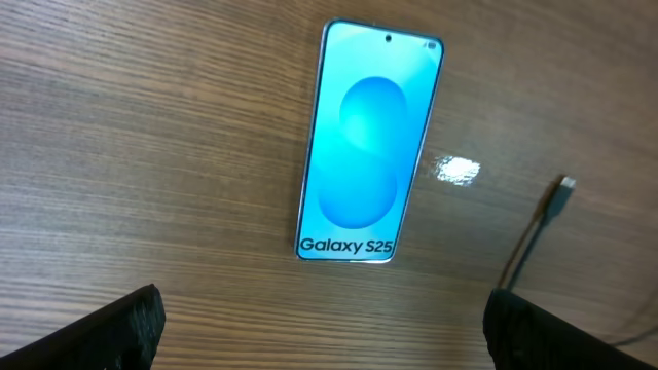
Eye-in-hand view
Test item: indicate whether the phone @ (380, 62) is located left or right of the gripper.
For the phone @ (380, 62), it's right.
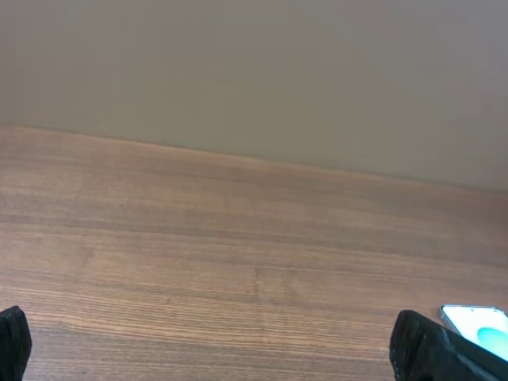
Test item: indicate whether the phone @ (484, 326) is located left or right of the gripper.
For the phone @ (484, 326), it's right.
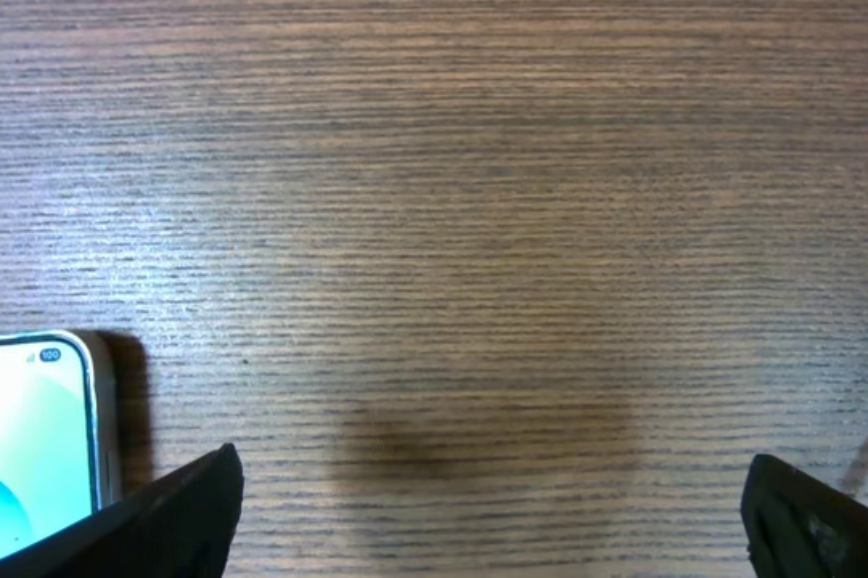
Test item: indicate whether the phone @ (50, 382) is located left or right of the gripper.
For the phone @ (50, 382), it's left.
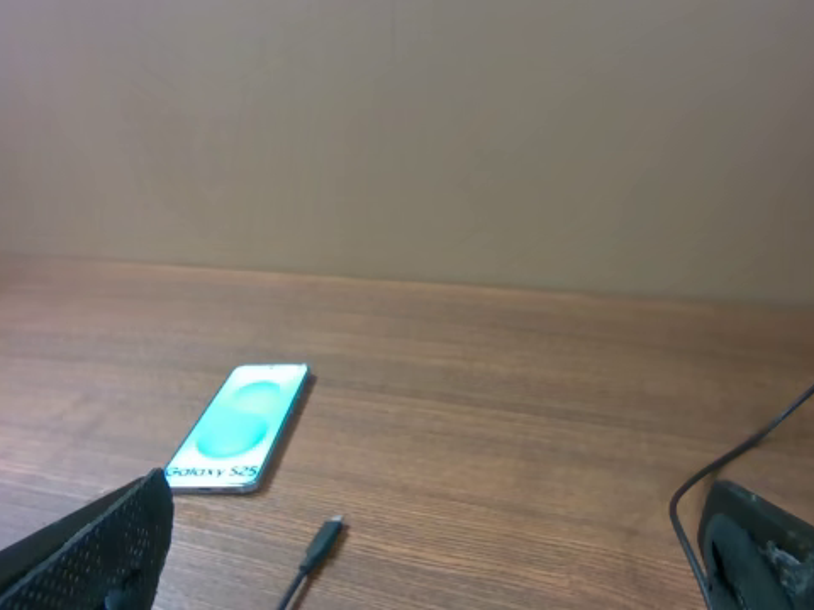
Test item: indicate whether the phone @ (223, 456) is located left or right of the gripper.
For the phone @ (223, 456), it's left.
